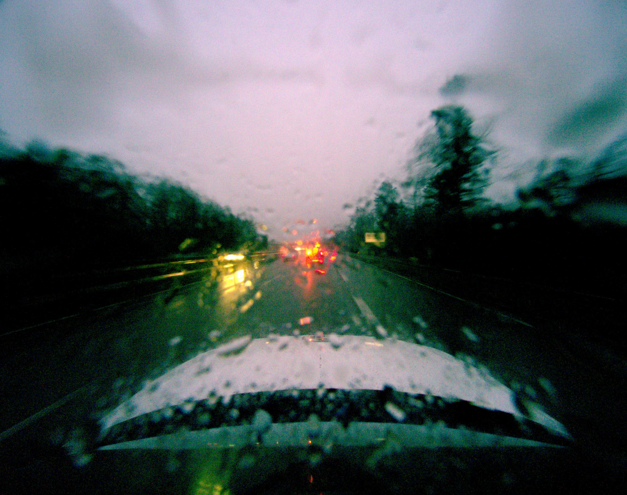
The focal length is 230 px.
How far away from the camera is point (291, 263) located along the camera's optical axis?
92.6 ft

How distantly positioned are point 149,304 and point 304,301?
4.51 m

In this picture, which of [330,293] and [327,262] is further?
[327,262]

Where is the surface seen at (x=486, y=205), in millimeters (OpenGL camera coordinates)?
(16924, 4020, -23602)

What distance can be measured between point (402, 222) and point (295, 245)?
73.5ft

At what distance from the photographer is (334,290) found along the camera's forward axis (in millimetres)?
8099

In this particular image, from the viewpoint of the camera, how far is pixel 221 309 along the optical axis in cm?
609

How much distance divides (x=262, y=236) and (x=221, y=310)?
2396cm

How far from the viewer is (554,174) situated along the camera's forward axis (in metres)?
13.5

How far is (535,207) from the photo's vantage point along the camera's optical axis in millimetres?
13644

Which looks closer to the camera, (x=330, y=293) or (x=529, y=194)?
(x=330, y=293)

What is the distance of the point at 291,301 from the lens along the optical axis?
6.75m

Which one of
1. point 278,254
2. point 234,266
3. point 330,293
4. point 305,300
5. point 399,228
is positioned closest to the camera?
point 305,300

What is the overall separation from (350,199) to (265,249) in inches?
810

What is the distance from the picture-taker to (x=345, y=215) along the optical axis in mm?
43263

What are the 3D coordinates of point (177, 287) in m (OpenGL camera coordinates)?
(-5.95, -1.75, -9.92)

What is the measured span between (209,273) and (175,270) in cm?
283

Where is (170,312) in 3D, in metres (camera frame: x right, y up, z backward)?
(-3.70, -1.64, -5.89)

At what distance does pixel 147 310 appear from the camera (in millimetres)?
6120

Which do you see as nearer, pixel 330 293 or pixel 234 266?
pixel 330 293

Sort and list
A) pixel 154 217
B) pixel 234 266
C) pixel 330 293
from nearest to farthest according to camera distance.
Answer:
pixel 330 293
pixel 234 266
pixel 154 217

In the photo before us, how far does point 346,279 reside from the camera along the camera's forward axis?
37.1ft

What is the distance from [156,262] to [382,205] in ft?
124
